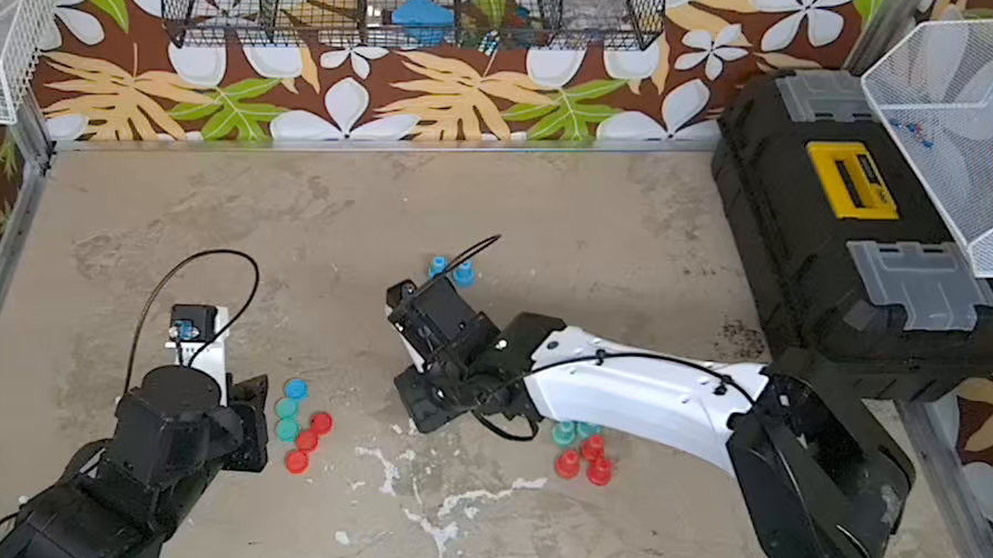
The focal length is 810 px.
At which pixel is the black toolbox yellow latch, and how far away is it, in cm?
(843, 266), 88.2 cm
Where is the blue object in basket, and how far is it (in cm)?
(424, 20), 95.9 cm
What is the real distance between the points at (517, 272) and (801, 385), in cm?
57.6
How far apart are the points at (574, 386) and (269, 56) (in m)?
0.722
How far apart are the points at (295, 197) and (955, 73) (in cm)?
85.1
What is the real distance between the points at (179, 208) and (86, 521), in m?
0.666
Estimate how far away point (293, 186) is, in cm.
119.2
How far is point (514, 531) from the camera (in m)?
0.879
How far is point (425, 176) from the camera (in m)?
1.205
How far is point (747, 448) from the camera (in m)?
0.484
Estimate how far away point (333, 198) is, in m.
1.173
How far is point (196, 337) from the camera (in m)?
0.656
